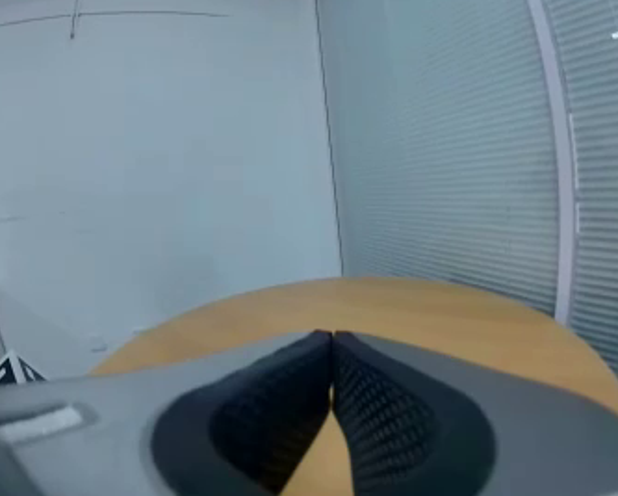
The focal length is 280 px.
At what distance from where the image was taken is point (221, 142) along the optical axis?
4.753ft

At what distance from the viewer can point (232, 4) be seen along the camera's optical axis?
1317 mm

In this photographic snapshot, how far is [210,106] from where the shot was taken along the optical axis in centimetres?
139.5

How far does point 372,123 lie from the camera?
1.086 meters

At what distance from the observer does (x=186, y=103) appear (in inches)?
52.87

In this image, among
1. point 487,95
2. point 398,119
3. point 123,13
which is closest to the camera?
point 487,95

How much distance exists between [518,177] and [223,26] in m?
1.739

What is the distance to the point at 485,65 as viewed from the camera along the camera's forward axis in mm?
578

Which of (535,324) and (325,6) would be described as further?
(325,6)

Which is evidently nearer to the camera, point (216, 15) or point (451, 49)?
point (451, 49)

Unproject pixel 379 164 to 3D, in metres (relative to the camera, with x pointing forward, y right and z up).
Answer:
(1.095, 0.293, 0.344)

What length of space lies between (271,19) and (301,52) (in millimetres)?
313

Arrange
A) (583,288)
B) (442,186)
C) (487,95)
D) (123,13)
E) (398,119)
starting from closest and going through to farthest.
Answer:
(583,288), (487,95), (442,186), (398,119), (123,13)

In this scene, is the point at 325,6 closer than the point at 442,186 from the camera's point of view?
No

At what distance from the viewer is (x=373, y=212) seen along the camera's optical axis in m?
1.198

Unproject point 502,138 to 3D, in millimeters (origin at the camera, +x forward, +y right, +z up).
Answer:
(607, 521, 279)

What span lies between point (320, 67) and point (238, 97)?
50.3 centimetres

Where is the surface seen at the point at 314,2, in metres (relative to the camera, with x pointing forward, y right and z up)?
(1.248, 0.004, 1.422)

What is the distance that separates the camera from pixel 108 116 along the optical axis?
3.961ft

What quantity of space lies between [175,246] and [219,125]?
704mm

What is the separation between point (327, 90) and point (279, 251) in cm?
96.5

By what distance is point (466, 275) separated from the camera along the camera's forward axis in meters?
0.822

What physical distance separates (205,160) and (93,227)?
689mm
